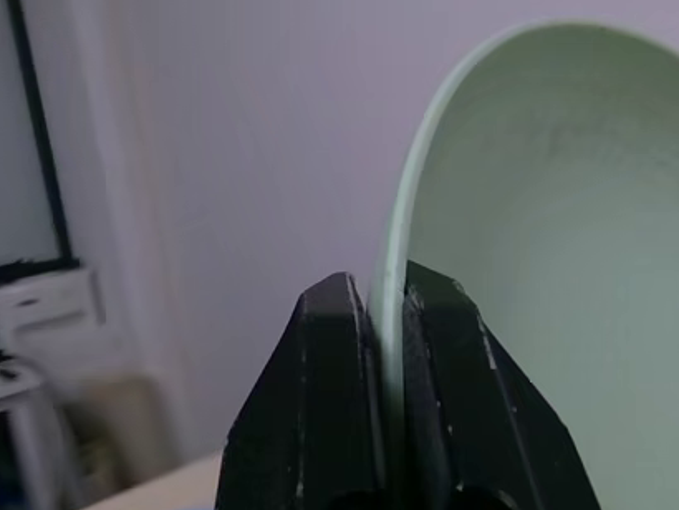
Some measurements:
Operator: Let me know whether the spot at pixel <423, 154> is farther from the camera than 0.07 m.
A: No B: Yes
Robot: B: Yes
Operator: ok so the spot at pixel <509, 389> and the spot at pixel <524, 80>, which one is further away from the camera in this shot
A: the spot at pixel <509, 389> B: the spot at pixel <524, 80>
Robot: B: the spot at pixel <524, 80>
Operator: The spot at pixel <620, 346> or the spot at pixel <408, 216>: which one is nearer the camera?
A: the spot at pixel <620, 346> B: the spot at pixel <408, 216>
Robot: B: the spot at pixel <408, 216>
Operator: What's the distance from my viewpoint to the spot at pixel <640, 376>?
A: 0.150 m B: 0.315 m C: 0.662 m D: 0.072 m
Robot: A: 0.150 m
Operator: Please report the distance between the lens and the spot at pixel <613, 151>.
A: 0.089 m B: 0.163 m
Robot: B: 0.163 m
Operator: In three-dimensional space, how far apart are the spot at pixel <620, 346> and the spot at pixel <509, 389>?
A: 0.093 m B: 0.154 m
Robot: A: 0.093 m
Operator: How far are the spot at pixel <423, 154> and the spot at pixel <640, 376> from each other?
A: 0.088 m B: 0.134 m
Robot: A: 0.088 m
